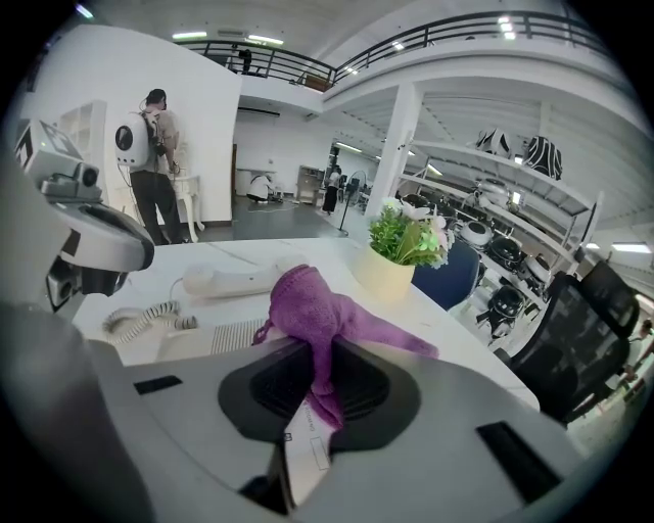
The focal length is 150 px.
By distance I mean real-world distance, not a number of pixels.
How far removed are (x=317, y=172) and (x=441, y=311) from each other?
18.172 ft

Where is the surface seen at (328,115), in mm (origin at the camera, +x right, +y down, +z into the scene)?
(94, -3919, 3324)

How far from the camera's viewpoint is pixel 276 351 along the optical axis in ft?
0.25

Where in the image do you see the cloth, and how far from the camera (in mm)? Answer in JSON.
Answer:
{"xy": [312, 312], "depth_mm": 100}

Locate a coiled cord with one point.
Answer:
(138, 322)

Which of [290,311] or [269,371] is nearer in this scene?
[269,371]

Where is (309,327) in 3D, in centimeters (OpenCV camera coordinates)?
(-1.0, 4.5, 9.6)

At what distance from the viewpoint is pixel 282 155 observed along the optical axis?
4.06 metres

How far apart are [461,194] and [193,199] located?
301.2 centimetres

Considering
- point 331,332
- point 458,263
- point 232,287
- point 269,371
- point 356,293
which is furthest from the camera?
point 458,263

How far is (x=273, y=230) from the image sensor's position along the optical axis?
2.46 m

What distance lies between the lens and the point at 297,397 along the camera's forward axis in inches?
3.04

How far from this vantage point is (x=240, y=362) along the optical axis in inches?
2.57

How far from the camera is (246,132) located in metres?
3.24

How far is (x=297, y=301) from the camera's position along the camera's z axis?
0.10 meters

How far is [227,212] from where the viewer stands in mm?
2069

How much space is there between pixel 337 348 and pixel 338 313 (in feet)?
0.08

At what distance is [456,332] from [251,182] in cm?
429.9

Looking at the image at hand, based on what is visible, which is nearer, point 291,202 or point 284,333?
point 284,333
